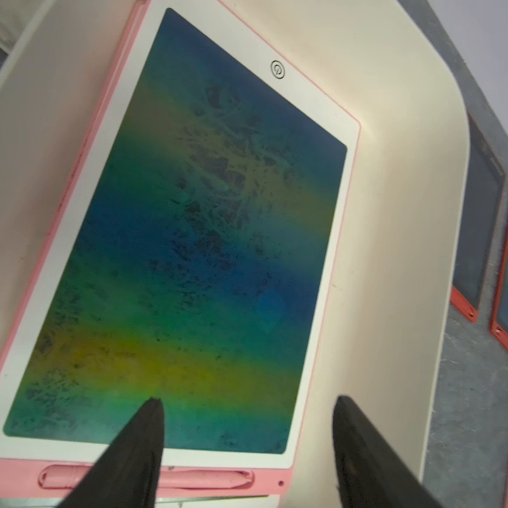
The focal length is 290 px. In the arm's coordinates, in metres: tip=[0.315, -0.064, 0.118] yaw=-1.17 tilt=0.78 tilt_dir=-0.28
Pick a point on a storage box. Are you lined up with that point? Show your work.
Storage box: pixel (409, 173)
Spot straight below the gripper: (161, 357)
Error right in the image ≈ 0.182 m
Error up in the image ≈ 0.123 m
Image right, in the arm's axes = (cos(yaw), sin(yaw)) = (cos(-1.17), sin(-1.17)) = (0.390, -0.921)
Image up, in the arm's axes = (-sin(yaw), cos(yaw)) = (0.921, 0.390)
Move = error right · image right + error up · image up = 0.182 · (0.390, -0.921) + 0.123 · (0.921, 0.390) = (0.184, -0.120) m
New position = tip + move = (0.315, -0.064) + (0.184, -0.120) = (0.499, -0.184) m
Distance to move = √(0.184² + (-0.120)²) = 0.220 m
Lined up (within 0.02 m)? 0.220 ≥ 0.02, so no
